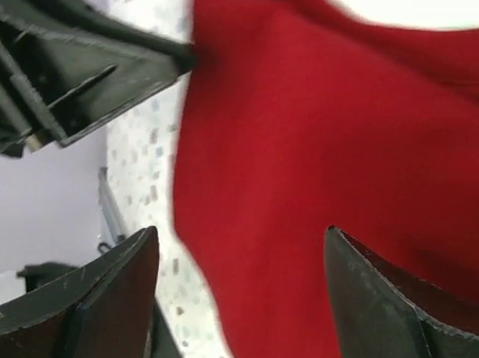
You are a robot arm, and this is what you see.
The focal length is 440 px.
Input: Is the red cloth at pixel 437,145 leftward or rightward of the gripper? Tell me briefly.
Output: Right, I think.
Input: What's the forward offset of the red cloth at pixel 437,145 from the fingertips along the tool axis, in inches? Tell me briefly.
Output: About 0.6 inches along the axis.
